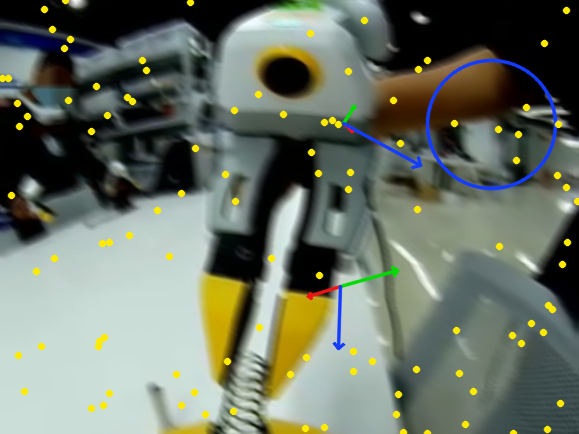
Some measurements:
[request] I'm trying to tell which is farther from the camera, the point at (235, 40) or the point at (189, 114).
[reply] point at (189, 114)
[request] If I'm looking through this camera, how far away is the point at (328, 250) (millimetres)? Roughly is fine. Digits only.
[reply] 141
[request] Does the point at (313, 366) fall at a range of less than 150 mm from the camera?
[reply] no
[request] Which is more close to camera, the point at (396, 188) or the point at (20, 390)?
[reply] point at (20, 390)
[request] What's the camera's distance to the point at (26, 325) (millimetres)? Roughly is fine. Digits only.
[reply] 399
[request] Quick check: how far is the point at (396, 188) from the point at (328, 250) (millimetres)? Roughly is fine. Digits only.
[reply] 5390
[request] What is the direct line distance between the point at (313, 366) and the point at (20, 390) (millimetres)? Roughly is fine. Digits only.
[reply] 373
